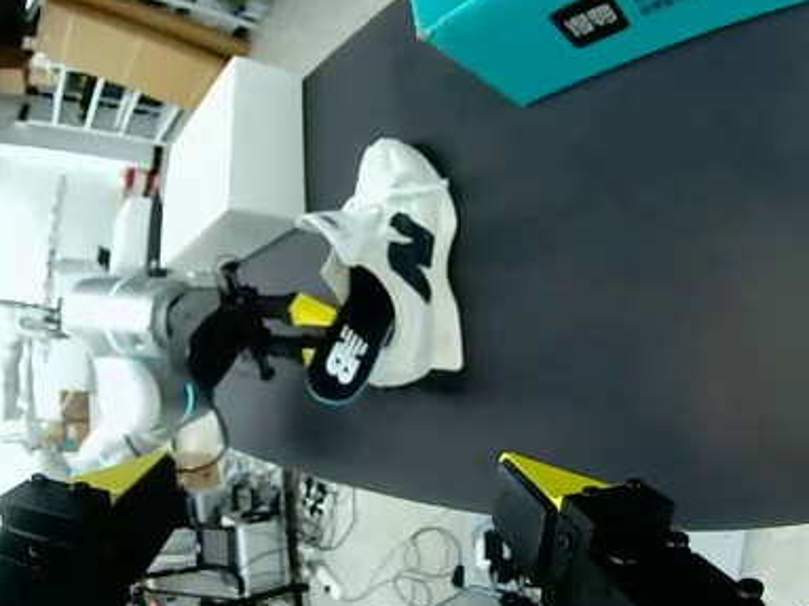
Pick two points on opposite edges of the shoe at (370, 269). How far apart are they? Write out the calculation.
Actual span ~ 13.5 cm
Edges: (321, 273), (447, 264)
Span in the image = sqrt((447 - 321)**2 + (273 - 264)**2) = 126 px
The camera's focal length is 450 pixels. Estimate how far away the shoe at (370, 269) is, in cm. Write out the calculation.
Depth = focal length * actual span / span in the image = 450 * 13.5 / 126 = 48.2 cm
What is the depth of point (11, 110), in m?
3.817
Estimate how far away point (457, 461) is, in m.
0.449
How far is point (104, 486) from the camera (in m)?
0.079
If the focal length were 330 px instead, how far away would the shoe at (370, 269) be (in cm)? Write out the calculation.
Depth = focal length * actual span / span in the image = 330 * 13.5 / 126 = 35.4 cm
